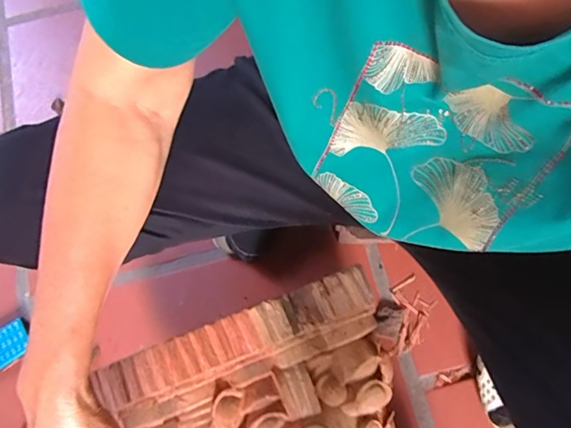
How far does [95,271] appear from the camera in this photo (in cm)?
33.1

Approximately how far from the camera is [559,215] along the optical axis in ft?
0.77

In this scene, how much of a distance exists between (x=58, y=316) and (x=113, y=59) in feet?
0.56

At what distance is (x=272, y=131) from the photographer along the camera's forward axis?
43.9 centimetres

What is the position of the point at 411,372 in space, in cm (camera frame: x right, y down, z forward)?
(17.1, 21.6, 63.1)

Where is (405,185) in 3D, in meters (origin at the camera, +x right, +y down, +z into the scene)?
(0.083, -0.020, 0.323)

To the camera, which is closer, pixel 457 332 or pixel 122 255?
pixel 122 255

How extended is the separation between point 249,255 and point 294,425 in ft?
0.87

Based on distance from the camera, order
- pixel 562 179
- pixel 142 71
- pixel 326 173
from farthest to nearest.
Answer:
1. pixel 326 173
2. pixel 142 71
3. pixel 562 179

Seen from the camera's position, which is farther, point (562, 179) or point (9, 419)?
point (9, 419)

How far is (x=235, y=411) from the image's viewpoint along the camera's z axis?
1.450 feet

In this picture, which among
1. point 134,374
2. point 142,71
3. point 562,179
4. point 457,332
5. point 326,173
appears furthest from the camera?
point 457,332

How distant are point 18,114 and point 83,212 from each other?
60.0 centimetres

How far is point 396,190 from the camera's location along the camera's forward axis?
32.8cm

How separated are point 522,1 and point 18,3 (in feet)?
3.18

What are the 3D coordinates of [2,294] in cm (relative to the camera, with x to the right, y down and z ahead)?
(-42.2, 12.1, 71.4)

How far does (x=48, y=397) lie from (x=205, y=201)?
187 mm

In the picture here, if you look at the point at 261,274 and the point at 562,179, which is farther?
the point at 261,274

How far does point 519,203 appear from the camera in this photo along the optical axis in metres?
0.26

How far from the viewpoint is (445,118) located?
0.928 feet

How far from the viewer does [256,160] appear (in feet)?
1.43

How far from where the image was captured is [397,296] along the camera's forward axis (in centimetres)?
65.8

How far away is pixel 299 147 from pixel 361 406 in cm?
26.8
